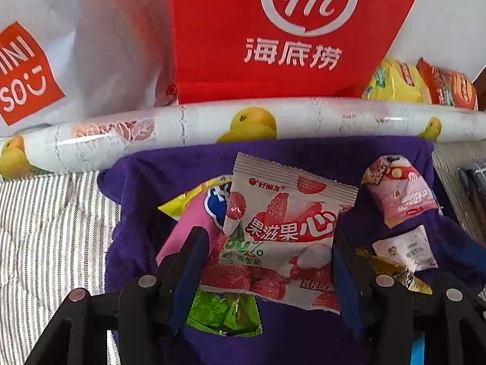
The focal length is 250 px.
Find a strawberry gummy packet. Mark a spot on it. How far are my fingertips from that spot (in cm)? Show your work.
Where the fingertips would meet: pixel (264, 233), depth ≈ 13.1 cm
Strawberry gummy packet: pixel (272, 252), depth ≈ 10.3 cm
Forward = object depth − fingertip depth = 10.3 − 13.1 = -2.8 cm
Right of the fingertips ≈ 0.4 cm
Down from the fingertips ≈ 0.1 cm
Straight-line distance = √(forward² + right² + down²) = √((-2.8)² + 0.4² + 0.1²) = 2.8 cm
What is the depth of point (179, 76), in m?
0.219
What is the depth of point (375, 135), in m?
0.255
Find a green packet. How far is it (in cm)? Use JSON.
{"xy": [225, 314], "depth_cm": 14.2}
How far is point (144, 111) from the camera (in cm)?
19.0
